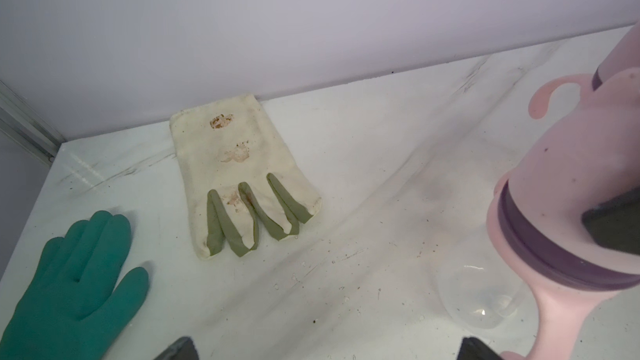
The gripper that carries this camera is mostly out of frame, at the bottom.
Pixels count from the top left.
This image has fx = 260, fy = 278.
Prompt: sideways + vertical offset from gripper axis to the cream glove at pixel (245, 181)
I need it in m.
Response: The in-plane displacement from the gripper axis to the cream glove at pixel (245, 181) amounts to 0.105 meters to the left and 0.035 meters down.

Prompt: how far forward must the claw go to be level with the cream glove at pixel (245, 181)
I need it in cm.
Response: Looks like 23.6 centimeters.

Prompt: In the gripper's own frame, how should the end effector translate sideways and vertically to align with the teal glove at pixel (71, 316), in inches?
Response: In the gripper frame, pointing the fingers straight at the teal glove at pixel (71, 316) calls for a shift of 9.4 inches to the left and 4.2 inches down.

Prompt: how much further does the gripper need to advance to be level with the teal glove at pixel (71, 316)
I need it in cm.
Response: Close to 10.8 centimeters.

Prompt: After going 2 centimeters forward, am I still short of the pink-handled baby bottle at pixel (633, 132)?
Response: Yes.

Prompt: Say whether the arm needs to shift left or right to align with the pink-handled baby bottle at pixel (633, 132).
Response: Right.

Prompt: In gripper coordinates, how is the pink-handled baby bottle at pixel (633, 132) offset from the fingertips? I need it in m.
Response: Go 0.109 meters to the right, 0.066 meters up and 0.033 meters forward.

